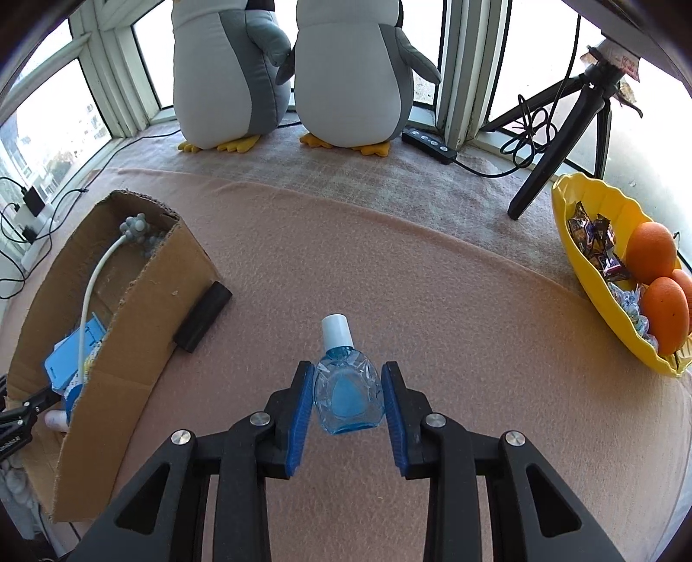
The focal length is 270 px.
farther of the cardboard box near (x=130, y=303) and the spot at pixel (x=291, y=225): spot at pixel (x=291, y=225)
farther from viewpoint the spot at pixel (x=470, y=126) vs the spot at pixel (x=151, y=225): spot at pixel (x=470, y=126)
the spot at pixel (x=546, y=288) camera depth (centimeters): 17.2
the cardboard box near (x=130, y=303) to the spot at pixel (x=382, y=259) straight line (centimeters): 16.6
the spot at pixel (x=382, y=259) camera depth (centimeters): 18.9
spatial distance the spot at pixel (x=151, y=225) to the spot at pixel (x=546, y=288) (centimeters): 31.9
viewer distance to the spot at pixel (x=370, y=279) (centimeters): 18.2
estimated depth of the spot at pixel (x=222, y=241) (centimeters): 20.5
